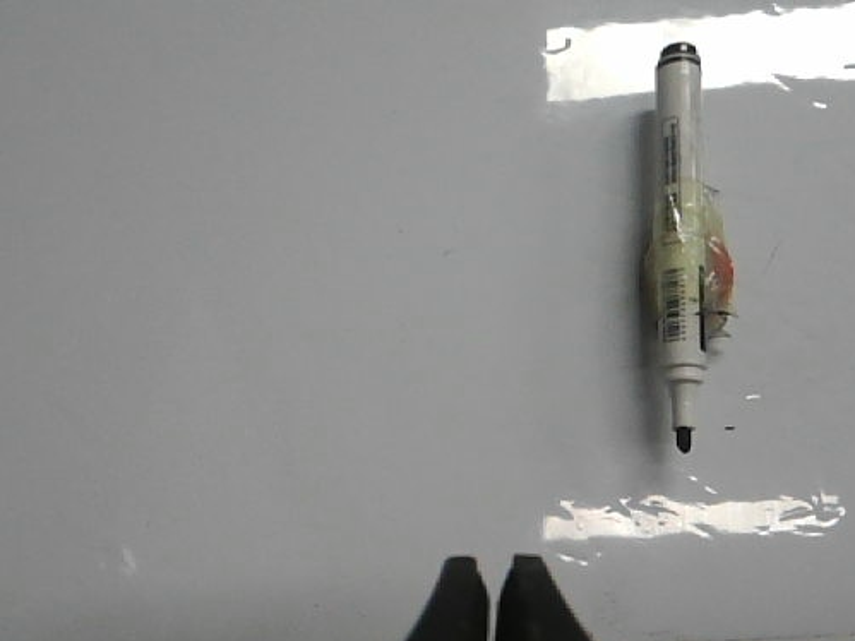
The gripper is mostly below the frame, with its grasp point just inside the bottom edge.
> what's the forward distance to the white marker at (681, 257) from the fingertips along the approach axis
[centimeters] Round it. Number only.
16
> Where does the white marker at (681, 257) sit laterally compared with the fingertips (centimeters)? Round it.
right 6
